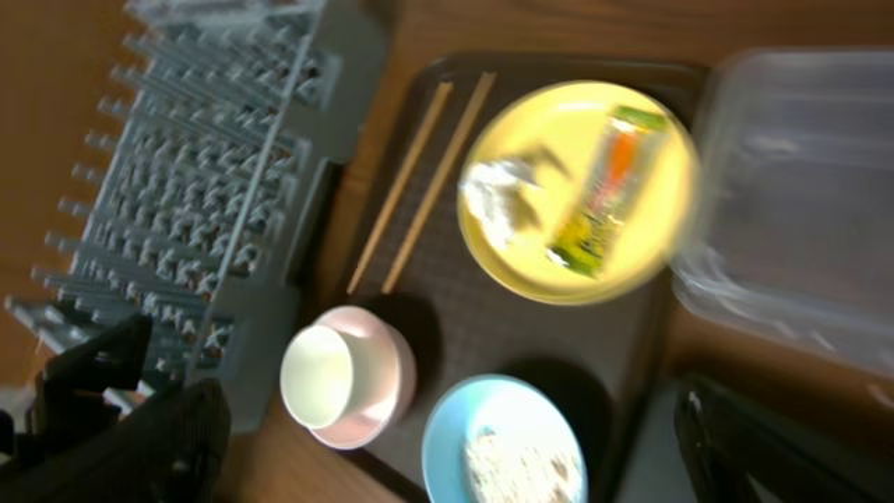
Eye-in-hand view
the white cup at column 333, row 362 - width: 9 cm.
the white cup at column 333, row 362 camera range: 37 cm.
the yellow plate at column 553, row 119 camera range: 40 cm.
